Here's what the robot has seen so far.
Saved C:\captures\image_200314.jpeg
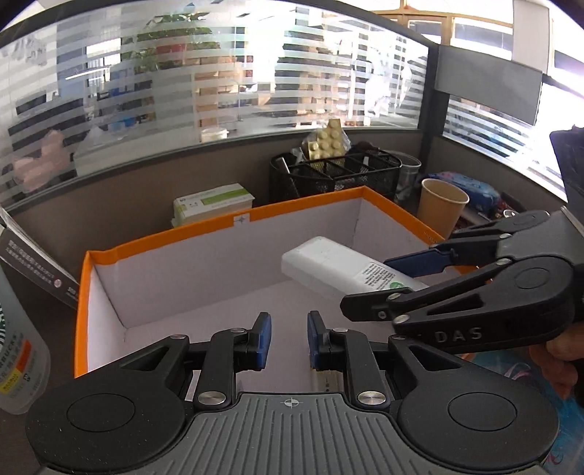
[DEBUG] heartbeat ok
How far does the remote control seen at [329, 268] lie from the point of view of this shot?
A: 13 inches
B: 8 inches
B
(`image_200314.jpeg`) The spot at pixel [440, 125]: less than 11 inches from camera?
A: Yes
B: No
B
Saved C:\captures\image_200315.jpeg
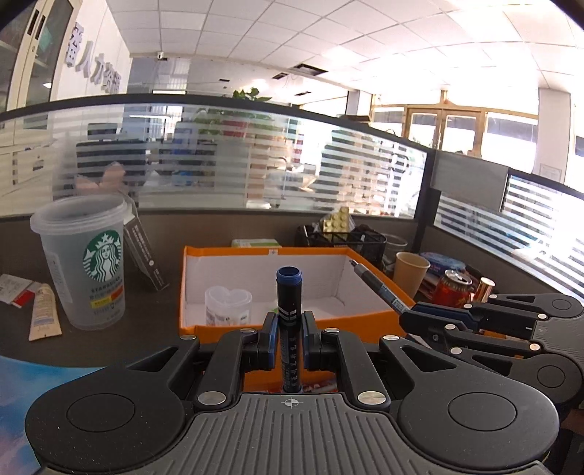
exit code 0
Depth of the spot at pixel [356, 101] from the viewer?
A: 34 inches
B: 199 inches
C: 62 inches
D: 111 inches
B
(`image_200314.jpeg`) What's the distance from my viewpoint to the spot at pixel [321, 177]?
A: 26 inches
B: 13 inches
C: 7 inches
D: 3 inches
B
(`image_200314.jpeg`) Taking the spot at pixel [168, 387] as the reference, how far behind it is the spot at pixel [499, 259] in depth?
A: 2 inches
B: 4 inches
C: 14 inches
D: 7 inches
A
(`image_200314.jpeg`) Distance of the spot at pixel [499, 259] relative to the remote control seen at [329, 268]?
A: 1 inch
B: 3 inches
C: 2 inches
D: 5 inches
D
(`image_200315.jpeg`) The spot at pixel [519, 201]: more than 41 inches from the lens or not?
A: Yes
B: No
B
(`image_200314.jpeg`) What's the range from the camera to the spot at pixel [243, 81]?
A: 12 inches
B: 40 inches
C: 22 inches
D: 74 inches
A
